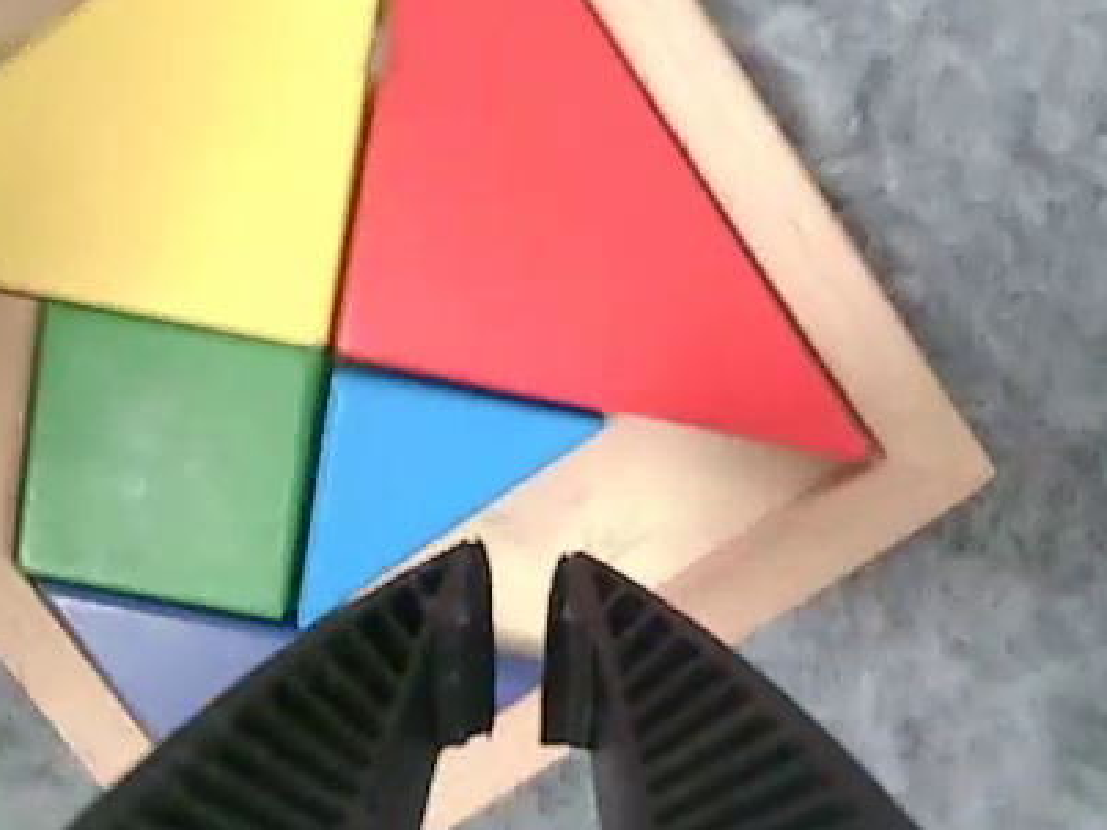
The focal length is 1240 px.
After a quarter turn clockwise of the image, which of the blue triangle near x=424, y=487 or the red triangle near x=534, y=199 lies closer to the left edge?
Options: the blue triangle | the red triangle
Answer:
the blue triangle
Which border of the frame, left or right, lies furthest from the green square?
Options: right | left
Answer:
right
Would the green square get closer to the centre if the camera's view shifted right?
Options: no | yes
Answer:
no
